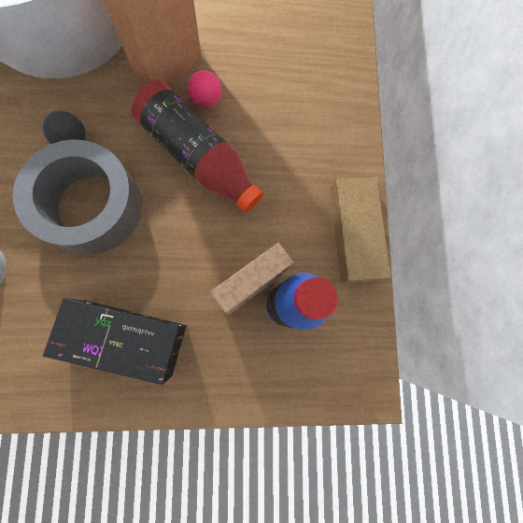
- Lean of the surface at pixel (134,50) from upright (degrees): 0 deg
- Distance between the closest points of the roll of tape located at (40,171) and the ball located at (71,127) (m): 0.008 m
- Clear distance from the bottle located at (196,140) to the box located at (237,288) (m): 0.062 m
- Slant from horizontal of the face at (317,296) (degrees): 0 deg
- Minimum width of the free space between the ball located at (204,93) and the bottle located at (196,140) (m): 0.014 m
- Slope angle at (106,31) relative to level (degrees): 73 deg
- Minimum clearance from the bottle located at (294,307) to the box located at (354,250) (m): 0.045 m
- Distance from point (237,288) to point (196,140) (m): 0.181 m
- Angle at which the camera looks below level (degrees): 79 deg
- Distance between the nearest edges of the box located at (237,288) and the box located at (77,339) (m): 0.045 m
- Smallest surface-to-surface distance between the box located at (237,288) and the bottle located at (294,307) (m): 0.007 m
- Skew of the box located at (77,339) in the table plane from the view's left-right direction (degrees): 14 deg
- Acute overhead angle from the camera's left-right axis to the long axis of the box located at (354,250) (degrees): 86 deg
